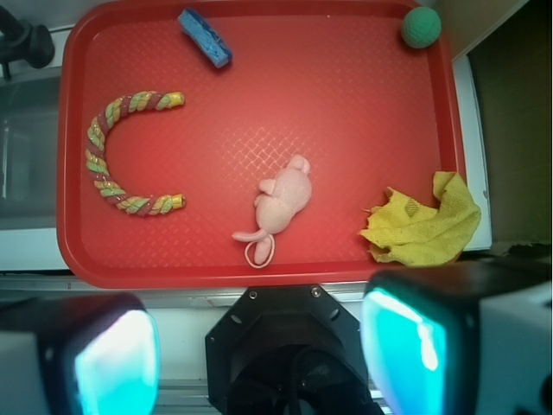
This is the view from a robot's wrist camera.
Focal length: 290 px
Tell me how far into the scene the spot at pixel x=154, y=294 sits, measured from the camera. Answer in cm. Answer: Depth: 27.7 centimeters.
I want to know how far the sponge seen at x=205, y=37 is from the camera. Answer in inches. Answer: Its depth is about 10.4 inches.
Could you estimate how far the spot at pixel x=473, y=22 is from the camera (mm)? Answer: 241 millimeters, roughly.
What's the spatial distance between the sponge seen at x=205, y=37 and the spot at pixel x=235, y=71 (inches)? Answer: Looks like 1.7 inches.
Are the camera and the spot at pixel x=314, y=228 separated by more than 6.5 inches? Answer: yes
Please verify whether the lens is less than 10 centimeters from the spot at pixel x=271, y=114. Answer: no
